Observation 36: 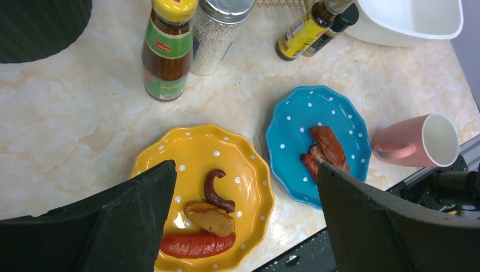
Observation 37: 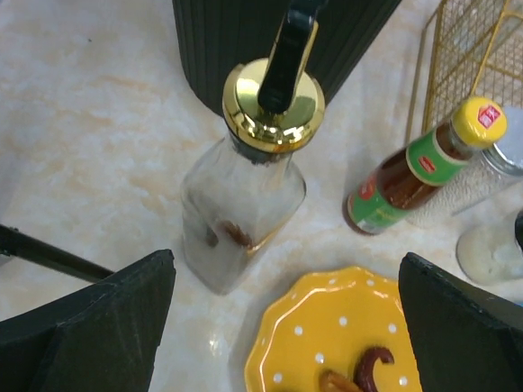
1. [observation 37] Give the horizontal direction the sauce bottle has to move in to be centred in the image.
Left.
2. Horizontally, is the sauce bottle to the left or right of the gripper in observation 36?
Left.
